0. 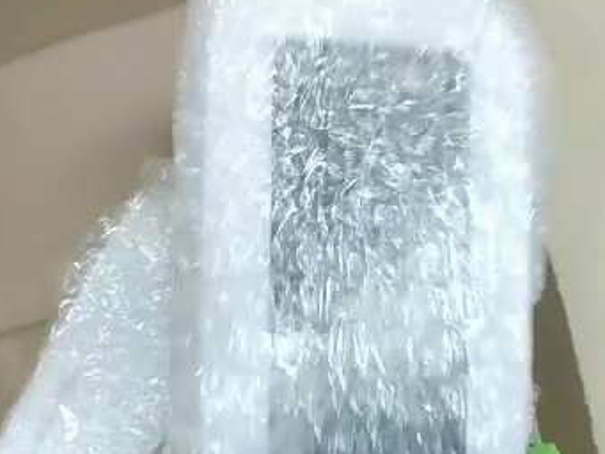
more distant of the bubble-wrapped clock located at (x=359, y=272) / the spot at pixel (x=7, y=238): The spot at pixel (x=7, y=238)
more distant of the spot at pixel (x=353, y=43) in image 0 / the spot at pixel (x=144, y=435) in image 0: The spot at pixel (x=144, y=435) in image 0
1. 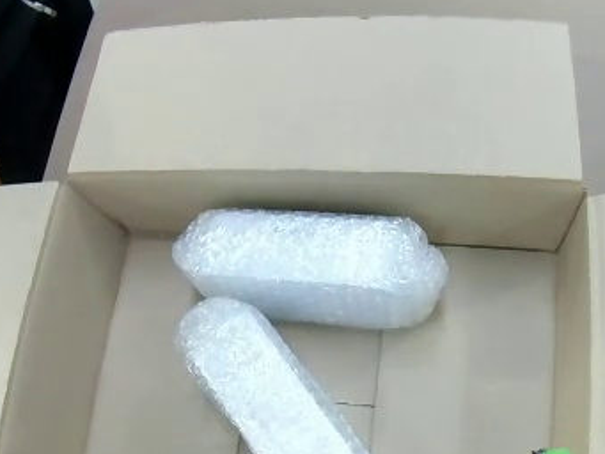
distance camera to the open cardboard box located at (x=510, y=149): 37.5 cm
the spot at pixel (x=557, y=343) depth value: 40.8 cm
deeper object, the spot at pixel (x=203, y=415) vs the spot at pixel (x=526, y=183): The spot at pixel (x=203, y=415)
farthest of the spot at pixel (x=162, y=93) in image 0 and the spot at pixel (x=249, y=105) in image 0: The spot at pixel (x=162, y=93) in image 0
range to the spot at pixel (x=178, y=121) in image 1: 42.7 cm
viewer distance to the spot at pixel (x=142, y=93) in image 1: 44.3 cm
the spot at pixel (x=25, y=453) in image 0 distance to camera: 18.1 cm
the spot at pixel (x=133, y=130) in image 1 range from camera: 43.2 cm
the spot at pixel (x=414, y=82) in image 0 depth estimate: 11.5 cm
